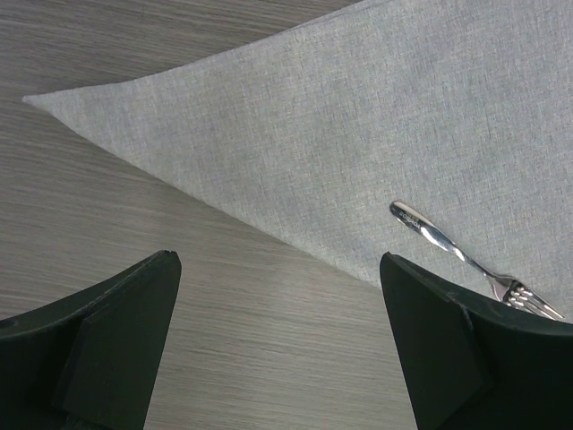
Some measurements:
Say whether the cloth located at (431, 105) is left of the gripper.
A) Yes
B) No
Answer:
B
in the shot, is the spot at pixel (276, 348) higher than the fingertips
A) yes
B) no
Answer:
B
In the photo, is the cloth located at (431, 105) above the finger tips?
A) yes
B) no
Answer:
A
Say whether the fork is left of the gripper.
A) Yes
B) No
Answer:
B
